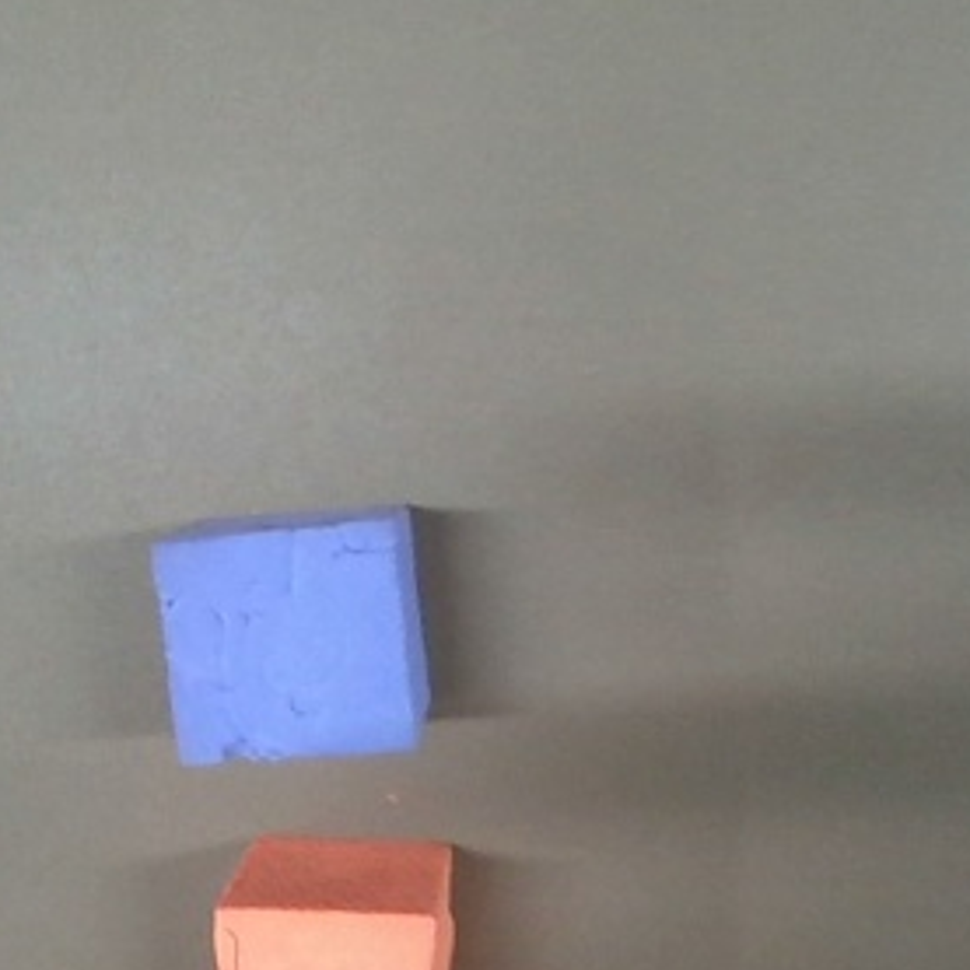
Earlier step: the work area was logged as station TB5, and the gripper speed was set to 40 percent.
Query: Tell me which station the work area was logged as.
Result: The work area was logged as station TB5.
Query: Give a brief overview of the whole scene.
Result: A blue block and an orange block rest on a plain grey surface, with the orange one partly cut off at the bottom edge. Soft shadows fall beside the blocks and across the right side, and the rest of the surface is mostly empty.
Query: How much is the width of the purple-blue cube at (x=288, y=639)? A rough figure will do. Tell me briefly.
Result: About 7 centimeters.
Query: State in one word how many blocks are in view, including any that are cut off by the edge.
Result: Two
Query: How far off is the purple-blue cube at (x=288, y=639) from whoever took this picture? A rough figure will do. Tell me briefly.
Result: 34 centimeters or so.
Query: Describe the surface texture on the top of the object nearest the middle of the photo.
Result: Creased, with small cracks and nicks
